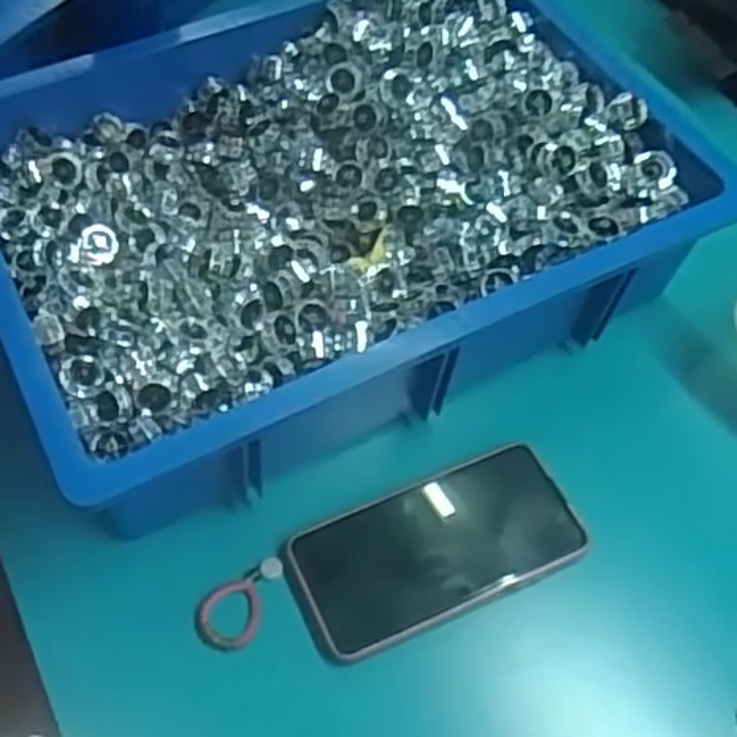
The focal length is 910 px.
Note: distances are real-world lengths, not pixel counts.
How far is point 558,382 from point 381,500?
160 millimetres

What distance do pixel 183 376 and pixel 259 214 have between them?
0.607 ft

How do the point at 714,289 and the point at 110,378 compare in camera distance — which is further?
the point at 714,289

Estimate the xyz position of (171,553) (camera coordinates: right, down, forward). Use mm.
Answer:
(-118, 110, 539)

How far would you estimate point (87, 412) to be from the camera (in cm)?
49.7

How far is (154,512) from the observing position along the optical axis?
1.818 feet

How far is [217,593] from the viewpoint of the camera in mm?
528

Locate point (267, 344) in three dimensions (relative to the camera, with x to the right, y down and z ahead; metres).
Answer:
(-0.060, -0.014, 0.533)

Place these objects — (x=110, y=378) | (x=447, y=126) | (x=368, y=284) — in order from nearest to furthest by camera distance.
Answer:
(x=110, y=378) → (x=368, y=284) → (x=447, y=126)

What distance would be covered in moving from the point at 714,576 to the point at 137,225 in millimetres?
425

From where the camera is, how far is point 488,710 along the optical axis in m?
0.512

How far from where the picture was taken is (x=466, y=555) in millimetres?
553

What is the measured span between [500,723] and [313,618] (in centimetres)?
11.4

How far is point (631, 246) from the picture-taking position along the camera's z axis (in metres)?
0.571

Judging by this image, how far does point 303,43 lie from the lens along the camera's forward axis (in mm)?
682

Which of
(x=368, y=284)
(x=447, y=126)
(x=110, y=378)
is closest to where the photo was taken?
(x=110, y=378)

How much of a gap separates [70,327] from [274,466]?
0.509ft

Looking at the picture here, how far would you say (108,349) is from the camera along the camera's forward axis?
0.520 m

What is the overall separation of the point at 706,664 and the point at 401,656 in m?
0.173

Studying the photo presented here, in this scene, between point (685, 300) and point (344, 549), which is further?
point (685, 300)

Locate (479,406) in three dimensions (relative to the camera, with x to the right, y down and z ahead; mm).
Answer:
(73, 25, 623)

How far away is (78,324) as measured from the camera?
0.527 metres
